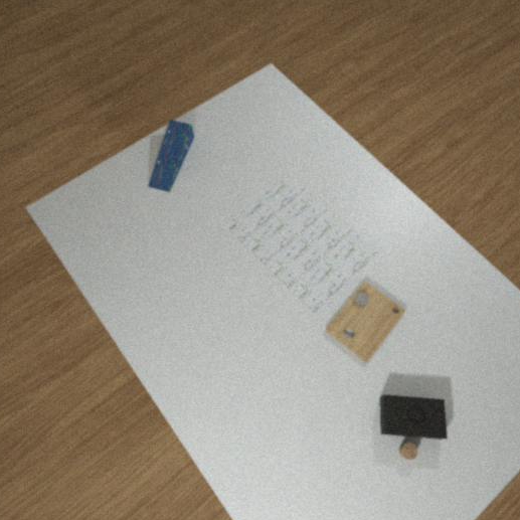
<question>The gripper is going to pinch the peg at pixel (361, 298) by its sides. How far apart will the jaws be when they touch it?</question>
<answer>0.028 m</answer>
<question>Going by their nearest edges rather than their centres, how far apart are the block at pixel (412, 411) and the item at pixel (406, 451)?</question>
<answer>0.011 m</answer>
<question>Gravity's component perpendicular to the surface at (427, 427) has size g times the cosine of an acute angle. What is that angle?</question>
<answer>1°</answer>
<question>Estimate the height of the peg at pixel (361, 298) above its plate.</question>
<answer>0.007 m</answer>
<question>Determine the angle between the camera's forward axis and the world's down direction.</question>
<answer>24°</answer>
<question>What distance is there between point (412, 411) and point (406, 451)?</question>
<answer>0.071 m</answer>
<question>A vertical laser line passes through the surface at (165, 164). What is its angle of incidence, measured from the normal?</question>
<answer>15°</answer>
